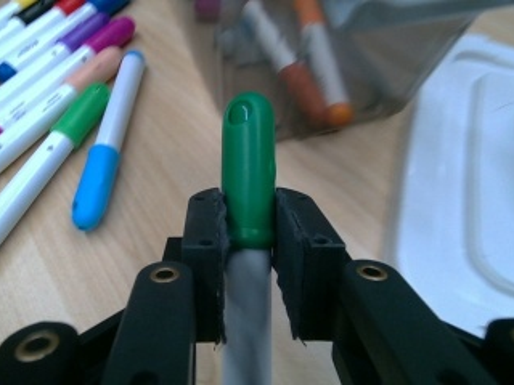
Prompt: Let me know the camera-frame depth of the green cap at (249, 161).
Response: 0.103 m.

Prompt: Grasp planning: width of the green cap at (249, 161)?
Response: 0.016 m.

